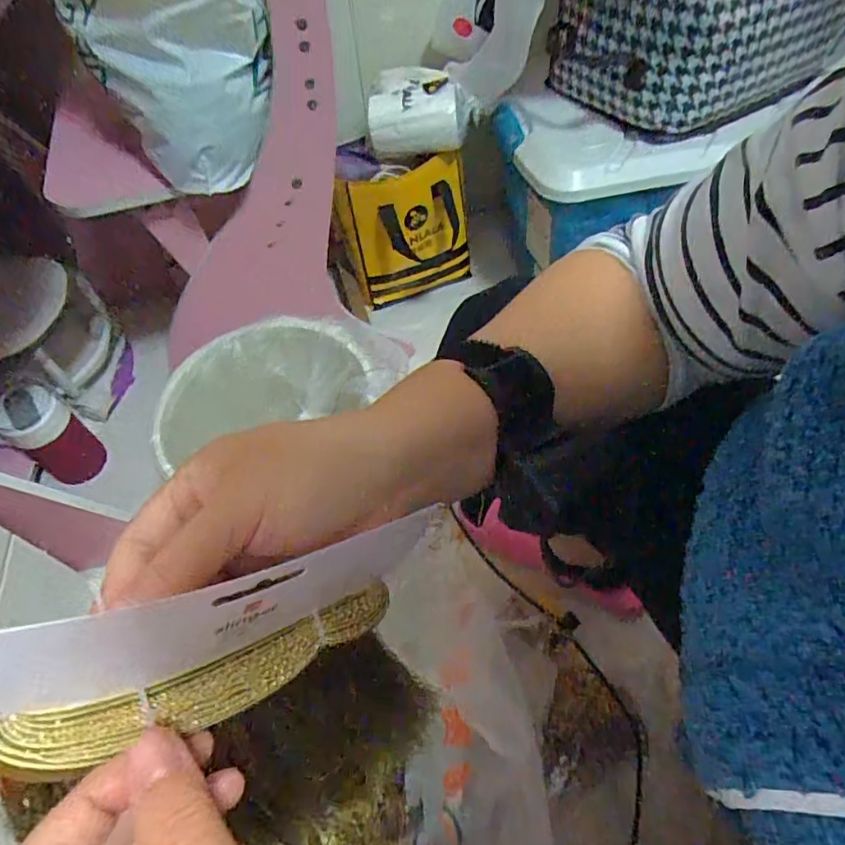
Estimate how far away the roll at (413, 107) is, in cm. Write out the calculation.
Edge pixels: (367, 107), (473, 107)
Actual size ≈ 16.6 cm
Size in pixels = 473 - 367 = 106 px
Focal length ≈ 560 px
Distance = focal length * actual size / size in pixels = 560 * 16.6 / 106 = 87.7 cm
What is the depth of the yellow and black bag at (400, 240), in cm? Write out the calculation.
Edge pixels: (333, 240), (465, 210)
Actual size ≈ 23.7 cm
Size in pixels = sqrt((465 - 333)^2 + (240 - 210)^2) = 135 px
Distance = focal length * actual size / size in pixels = 560 * 23.7 / 135 = 98.3 cm
